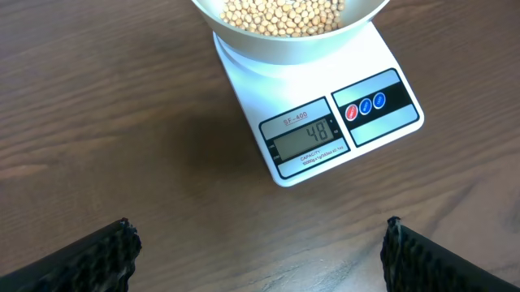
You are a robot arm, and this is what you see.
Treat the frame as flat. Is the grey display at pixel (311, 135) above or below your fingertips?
The grey display at pixel (311, 135) appears above the fingertips in the frame.
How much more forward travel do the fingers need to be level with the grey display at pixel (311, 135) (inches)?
For the fingertips to be even with the grey display at pixel (311, 135), the arm must advance 5.7 in.
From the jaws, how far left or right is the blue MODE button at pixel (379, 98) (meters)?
The sideways correction needed to align the end effector with the blue MODE button at pixel (379, 98) is 0.109 m right.
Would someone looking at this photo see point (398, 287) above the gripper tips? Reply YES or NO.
NO.
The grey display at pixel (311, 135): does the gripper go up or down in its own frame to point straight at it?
In the gripper frame, the vertical direction toward the grey display at pixel (311, 135) is down.
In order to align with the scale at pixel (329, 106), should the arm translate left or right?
To bring the tool in line with the scale at pixel (329, 106), nudge it right.
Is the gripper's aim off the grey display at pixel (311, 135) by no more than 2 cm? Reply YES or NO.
NO
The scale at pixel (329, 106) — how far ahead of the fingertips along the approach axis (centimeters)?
The gripper's remaining advance to be level with the scale at pixel (329, 106) is 16.1 cm.
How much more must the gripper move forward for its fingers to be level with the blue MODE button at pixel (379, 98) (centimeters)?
Along the tool axis, the blue MODE button at pixel (379, 98) sits beyond the tool tip by 16.6 cm.
